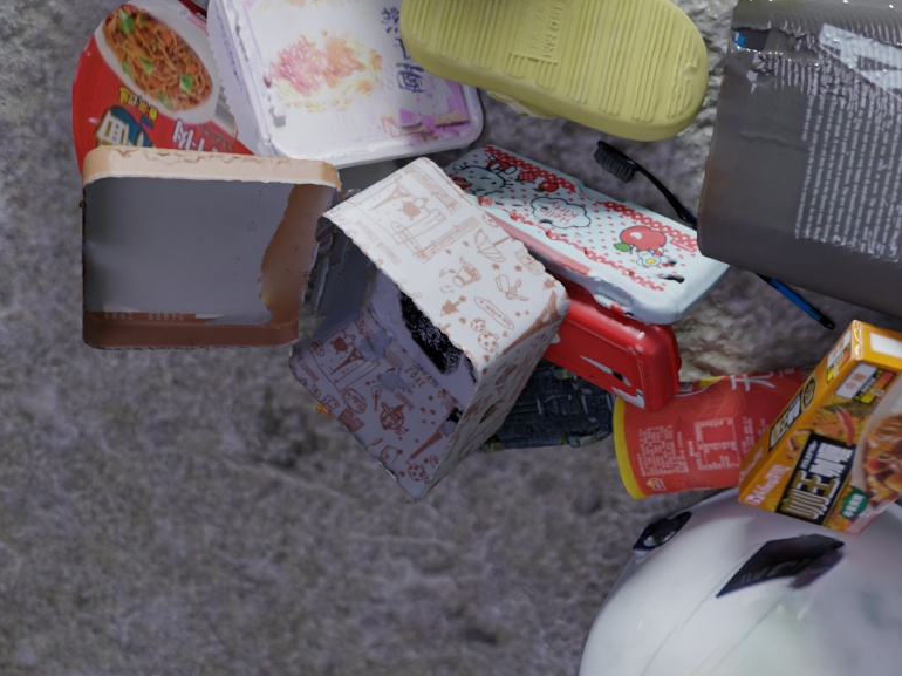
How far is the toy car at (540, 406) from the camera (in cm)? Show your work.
Edge pixels: (486, 441), (611, 434)
True span ≈ 8.3 cm
Apparent span = √((611 - 486)² + (441 - 434)²) = 125 px
Focal length ≈ 1070 px
Depth = focal length × true span / apparent span = 1070 × 8.3 / 125 = 71.0 cm
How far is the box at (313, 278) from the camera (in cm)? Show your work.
Edge pixels: (84, 164), (532, 374)
True span ≈ 29.1 cm
Apparent span = √((532 - 84)² + (374 - 164)²) = 495 px
Depth = focal length × true span / apparent span = 1070 × 29.1 / 495 = 62.9 cm
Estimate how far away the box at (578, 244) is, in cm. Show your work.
Edge pixels: (445, 169), (715, 284)
True span ≈ 18.2 cm
Apparent span = √((715 - 445)² + (284 - 169)²) = 293 px
Depth = focal length × true span / apparent span = 1070 × 18.2 / 293 = 66.5 cm
